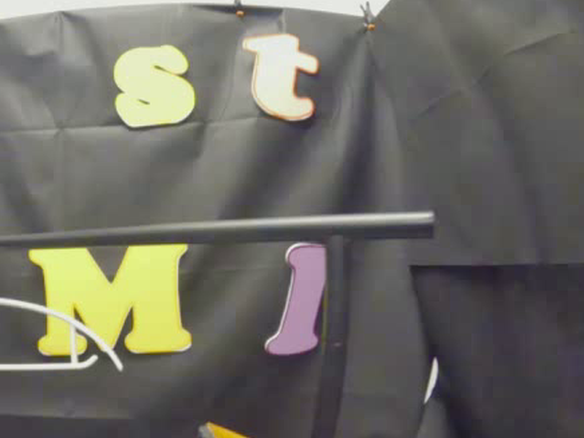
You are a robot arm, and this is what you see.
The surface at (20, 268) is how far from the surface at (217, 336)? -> 48.3 cm
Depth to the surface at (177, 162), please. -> 96.7 cm
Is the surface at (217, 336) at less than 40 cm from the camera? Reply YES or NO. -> NO
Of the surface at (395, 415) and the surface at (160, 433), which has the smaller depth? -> The surface at (160, 433)
